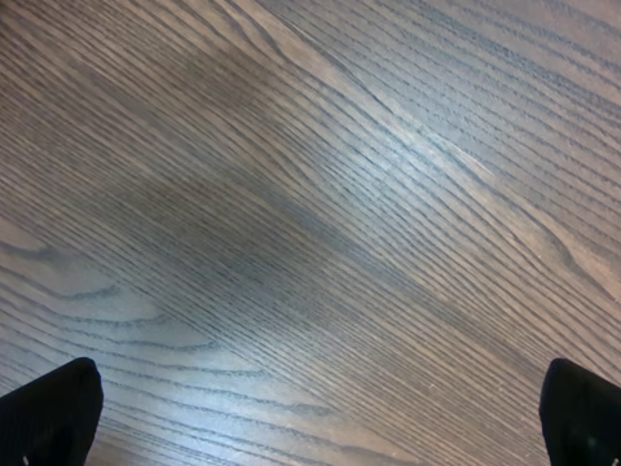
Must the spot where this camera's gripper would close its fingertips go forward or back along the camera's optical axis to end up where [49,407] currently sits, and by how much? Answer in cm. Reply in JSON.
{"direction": "back", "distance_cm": 2.3}

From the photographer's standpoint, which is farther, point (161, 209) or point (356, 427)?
point (356, 427)

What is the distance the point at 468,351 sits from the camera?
0.815ft

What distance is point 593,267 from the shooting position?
243 millimetres

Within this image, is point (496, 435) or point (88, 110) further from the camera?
point (496, 435)

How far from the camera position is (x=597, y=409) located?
72 mm

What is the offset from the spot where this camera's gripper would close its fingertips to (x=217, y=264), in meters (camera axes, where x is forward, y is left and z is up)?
(0.135, 0.050, 0.017)

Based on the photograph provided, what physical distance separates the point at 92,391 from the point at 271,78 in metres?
0.170

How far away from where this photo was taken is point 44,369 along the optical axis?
23.6cm

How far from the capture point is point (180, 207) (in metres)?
0.223

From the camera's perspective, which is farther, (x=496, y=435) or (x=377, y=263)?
(x=496, y=435)

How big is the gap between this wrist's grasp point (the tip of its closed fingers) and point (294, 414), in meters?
0.172

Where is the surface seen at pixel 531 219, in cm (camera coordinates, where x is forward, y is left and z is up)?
(23.5, -12.4, 0.8)

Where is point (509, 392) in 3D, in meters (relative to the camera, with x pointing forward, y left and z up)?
(0.255, -0.122, -0.098)

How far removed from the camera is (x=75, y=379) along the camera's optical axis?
0.080 metres

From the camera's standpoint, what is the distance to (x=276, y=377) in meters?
0.245

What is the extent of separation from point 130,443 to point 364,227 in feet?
0.617

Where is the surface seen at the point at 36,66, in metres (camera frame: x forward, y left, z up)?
(0.206, 0.135, 0.082)

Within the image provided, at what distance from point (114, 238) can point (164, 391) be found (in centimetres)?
9.3

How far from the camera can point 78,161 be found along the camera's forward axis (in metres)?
0.216

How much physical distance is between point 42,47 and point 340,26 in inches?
5.79

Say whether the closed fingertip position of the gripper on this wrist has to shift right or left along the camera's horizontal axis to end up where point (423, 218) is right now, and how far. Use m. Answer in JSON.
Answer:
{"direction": "right", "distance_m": 0.063}

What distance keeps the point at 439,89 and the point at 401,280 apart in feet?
0.342

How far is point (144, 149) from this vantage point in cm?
21.6

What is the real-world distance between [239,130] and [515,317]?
0.190 m
